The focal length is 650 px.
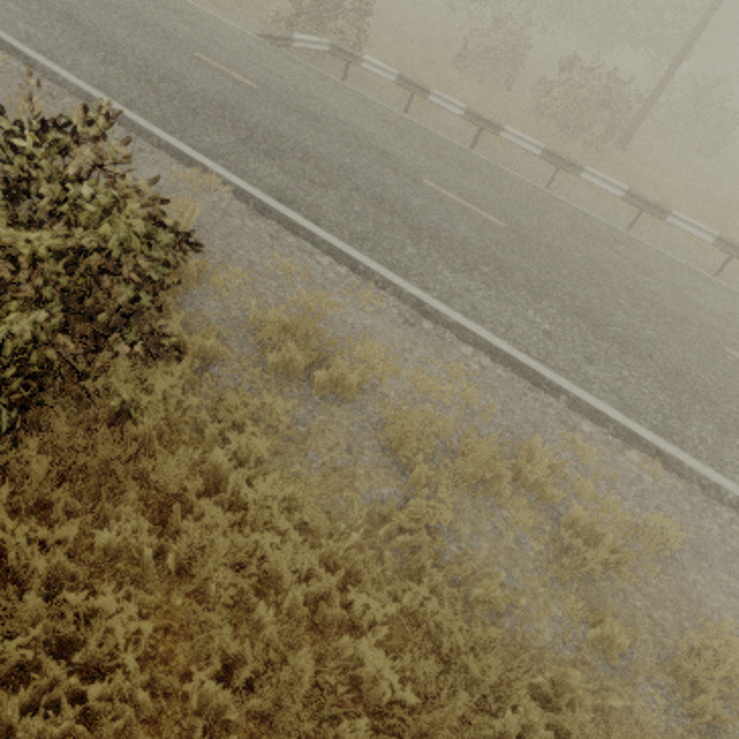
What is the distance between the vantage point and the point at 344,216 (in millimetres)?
10085

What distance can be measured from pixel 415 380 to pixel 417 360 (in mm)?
466

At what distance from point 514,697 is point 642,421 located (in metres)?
4.68

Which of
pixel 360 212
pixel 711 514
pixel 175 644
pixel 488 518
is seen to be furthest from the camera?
pixel 360 212

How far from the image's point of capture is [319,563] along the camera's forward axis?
5.89 m

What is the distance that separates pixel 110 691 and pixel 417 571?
8.96ft

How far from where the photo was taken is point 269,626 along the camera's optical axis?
5.01 m

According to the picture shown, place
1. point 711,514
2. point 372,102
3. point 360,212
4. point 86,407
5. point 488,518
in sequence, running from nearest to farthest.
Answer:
point 86,407, point 488,518, point 711,514, point 360,212, point 372,102

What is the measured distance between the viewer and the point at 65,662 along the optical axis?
4246 mm

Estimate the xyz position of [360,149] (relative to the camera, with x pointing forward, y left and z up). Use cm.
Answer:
(1231, 20, 435)

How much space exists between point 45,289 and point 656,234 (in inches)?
576

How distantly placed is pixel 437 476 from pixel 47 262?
4.10 metres

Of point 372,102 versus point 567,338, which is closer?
point 567,338

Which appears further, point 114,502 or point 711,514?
point 711,514

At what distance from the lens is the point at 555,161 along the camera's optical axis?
14.9m

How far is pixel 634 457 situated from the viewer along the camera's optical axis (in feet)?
28.1

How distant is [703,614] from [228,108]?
10317 millimetres

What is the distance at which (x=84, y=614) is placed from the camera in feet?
15.6

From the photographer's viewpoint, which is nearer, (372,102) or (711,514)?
(711,514)

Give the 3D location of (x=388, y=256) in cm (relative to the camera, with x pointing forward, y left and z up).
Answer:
(969, -26, 173)

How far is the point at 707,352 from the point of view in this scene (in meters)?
11.1

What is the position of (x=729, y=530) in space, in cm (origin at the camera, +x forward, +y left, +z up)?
(825, -407, -177)

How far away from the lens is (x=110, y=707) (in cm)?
422
